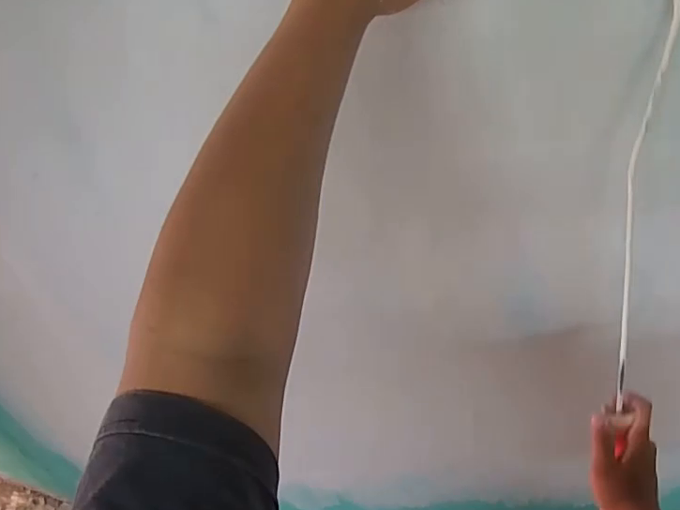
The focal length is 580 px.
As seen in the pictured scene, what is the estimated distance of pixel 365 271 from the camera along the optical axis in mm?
754

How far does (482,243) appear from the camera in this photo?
69.9 centimetres

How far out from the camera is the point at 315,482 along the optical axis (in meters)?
1.226

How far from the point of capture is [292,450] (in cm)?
111.7

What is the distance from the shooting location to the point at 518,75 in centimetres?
54.0

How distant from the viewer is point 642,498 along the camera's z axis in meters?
0.488

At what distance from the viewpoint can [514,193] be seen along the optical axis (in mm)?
638

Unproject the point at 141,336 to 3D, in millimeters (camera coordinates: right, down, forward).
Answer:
(-92, 39, 254)

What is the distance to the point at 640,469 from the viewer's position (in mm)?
504

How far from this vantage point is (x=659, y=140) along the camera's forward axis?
55.9 centimetres
